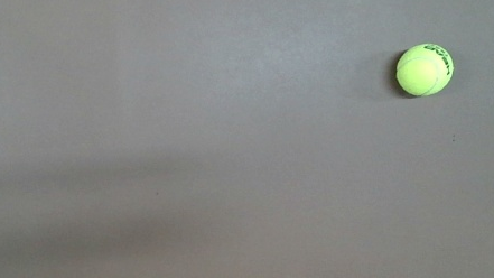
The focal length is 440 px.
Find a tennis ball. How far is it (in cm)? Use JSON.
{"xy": [425, 68], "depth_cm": 54.0}
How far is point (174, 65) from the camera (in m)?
0.603
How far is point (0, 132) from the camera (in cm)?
62.6
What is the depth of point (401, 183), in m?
0.620
